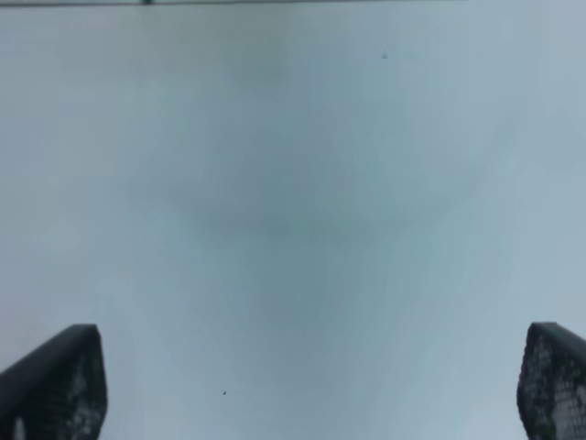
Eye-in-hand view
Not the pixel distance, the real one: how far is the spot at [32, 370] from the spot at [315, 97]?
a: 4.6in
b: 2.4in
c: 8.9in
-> c
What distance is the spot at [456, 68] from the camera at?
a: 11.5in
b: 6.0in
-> a
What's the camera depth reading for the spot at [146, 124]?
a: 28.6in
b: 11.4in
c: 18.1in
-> b
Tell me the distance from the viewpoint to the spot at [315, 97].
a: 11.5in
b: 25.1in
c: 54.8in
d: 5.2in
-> a
